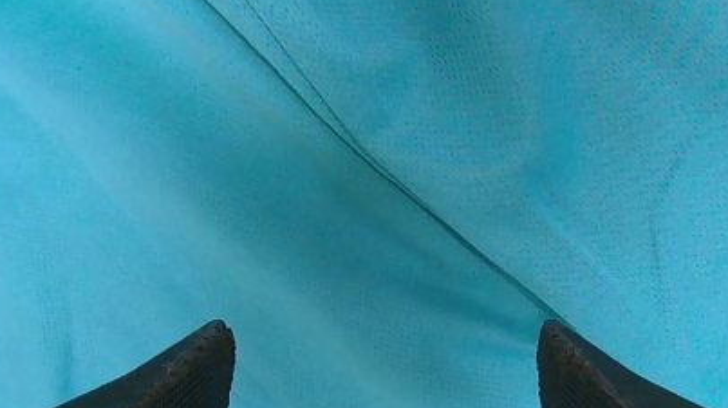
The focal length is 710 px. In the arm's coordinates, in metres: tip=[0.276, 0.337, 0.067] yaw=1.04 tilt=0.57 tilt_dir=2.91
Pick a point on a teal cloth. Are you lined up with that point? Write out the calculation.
Teal cloth: at (378, 85)
Where the gripper would land: (417, 260)
Gap right in the image ≈ -0.010 m
Gap up in the image ≈ 0.047 m
Image right, in the arm's axes = (cos(yaw), sin(yaw)) = (cos(1.04), sin(1.04)) = (0.506, 0.862)
Image up, in the arm's axes = (-sin(yaw), cos(yaw)) = (-0.862, 0.506)
Move = gap right * image right + gap up * image up = -0.010 * (0.506, 0.862) + 0.047 * (-0.862, 0.506) = (-0.046, 0.015) m
Target = tip + move = (0.276, 0.337) + (-0.046, 0.015) = (0.230, 0.352) m
Distance to move = sqrt((-0.046)^2 + 0.015^2) = 0.048 m
Lined up (within 0.02 m)? 0.048 >= 0.02, so no
